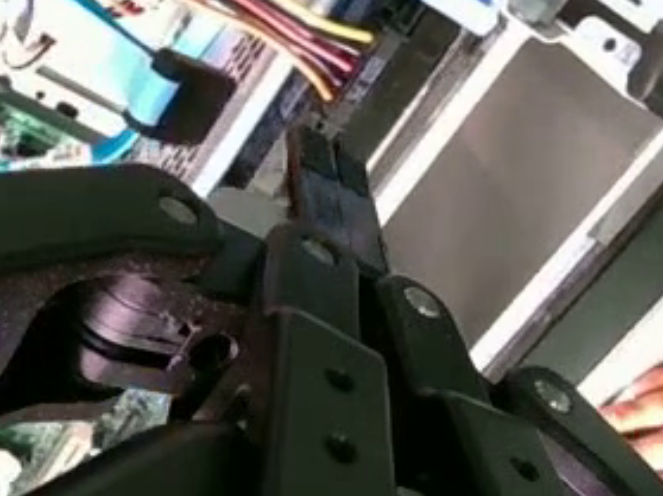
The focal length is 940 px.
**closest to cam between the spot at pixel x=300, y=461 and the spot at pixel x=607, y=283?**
spot at pixel x=300, y=461

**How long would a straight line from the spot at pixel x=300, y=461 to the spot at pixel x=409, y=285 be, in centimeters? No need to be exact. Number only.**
6

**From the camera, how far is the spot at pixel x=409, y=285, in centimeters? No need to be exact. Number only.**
14

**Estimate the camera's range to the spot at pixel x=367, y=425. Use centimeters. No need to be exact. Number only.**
9

